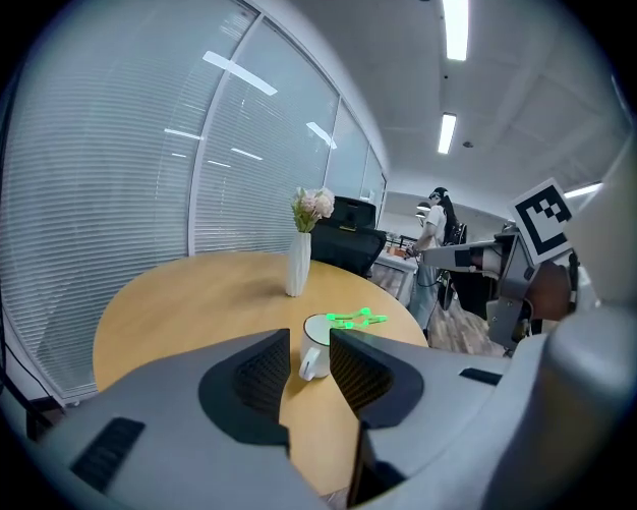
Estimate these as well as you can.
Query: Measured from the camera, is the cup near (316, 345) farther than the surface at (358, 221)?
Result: no
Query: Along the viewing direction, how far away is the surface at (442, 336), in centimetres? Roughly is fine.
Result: ~151 centimetres
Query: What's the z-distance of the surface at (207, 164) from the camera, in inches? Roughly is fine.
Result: ~23 inches
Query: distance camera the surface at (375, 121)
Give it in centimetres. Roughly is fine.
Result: ~214 centimetres
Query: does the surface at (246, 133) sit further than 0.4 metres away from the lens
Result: yes
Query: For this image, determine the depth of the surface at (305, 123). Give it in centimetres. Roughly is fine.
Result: ~99 centimetres
